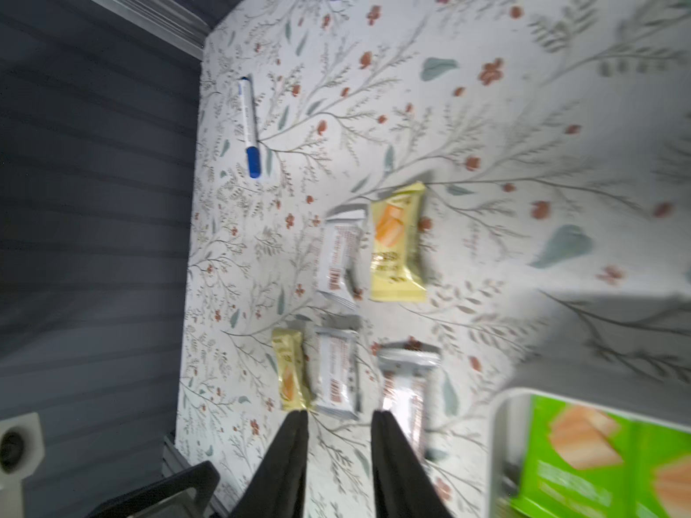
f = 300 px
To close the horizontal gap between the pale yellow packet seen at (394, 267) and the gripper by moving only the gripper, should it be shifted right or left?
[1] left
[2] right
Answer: 2
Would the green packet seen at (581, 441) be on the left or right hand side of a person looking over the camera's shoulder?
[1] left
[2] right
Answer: 2
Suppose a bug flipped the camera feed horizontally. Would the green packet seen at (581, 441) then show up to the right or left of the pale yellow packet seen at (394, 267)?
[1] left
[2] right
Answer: 1
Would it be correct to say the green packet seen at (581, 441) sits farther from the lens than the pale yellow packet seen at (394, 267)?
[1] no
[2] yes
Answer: 1
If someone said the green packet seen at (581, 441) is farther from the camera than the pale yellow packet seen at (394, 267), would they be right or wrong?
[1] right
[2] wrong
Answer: 2
